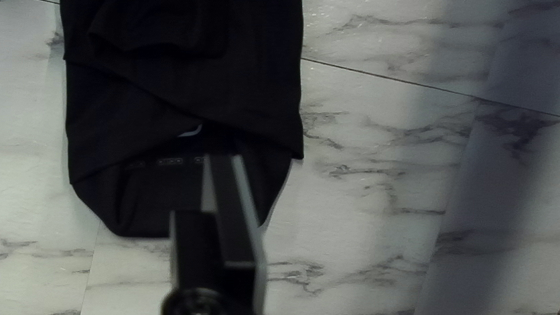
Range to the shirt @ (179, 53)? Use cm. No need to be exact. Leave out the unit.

51

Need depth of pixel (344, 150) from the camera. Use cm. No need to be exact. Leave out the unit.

63

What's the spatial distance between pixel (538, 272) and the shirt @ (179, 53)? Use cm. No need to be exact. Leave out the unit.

42

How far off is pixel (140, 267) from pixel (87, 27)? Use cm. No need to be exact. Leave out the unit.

20

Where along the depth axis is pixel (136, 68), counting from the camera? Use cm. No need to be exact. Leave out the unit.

51

